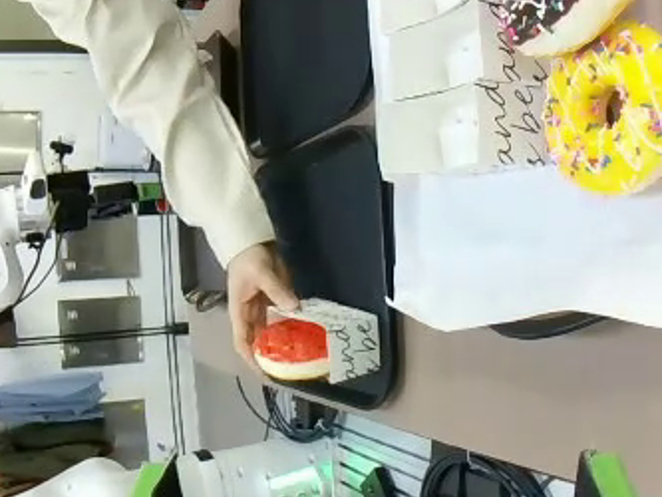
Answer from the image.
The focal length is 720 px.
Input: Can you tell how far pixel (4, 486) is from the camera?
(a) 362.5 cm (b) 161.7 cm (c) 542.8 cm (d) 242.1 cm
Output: a
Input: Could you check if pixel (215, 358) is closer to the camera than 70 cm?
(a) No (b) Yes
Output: a
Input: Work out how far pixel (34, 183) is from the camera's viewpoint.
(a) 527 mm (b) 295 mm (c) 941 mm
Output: c
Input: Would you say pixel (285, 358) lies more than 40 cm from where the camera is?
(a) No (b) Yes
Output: b
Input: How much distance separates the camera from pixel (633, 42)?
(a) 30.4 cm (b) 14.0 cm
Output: a
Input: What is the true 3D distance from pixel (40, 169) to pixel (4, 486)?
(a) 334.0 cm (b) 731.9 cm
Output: a
